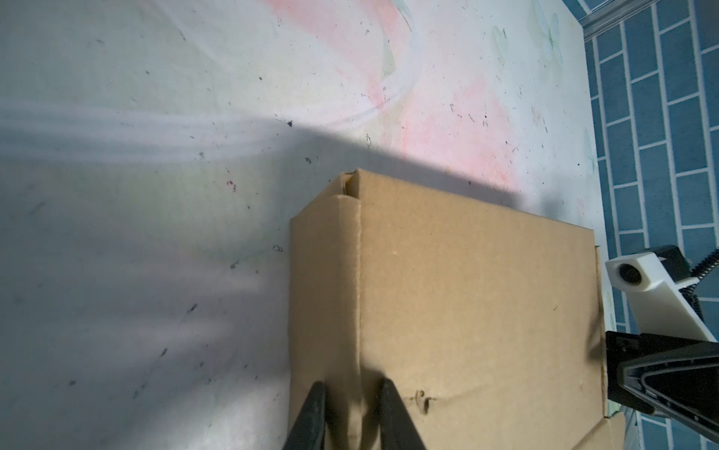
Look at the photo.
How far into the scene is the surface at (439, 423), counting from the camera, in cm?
10.4 cm.
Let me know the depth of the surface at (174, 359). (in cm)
9.6 cm.
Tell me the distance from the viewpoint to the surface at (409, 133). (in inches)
7.0 in.
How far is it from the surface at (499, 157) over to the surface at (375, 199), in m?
0.221 m.
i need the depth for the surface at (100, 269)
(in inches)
3.4 in.
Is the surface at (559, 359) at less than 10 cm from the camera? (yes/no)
No.
